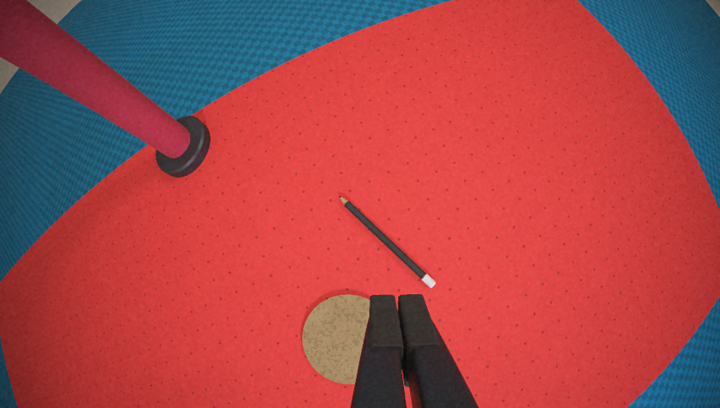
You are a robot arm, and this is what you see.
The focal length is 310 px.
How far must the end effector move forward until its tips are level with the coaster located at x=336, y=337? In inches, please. Looks like 7.0 in.
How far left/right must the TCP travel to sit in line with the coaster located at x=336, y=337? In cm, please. Approximately 4.3 cm left.
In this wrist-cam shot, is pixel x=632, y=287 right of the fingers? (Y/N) Y
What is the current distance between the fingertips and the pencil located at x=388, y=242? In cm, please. About 21.6 cm straight-line.
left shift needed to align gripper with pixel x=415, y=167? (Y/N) N
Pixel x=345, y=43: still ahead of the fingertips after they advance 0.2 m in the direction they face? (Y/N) Y
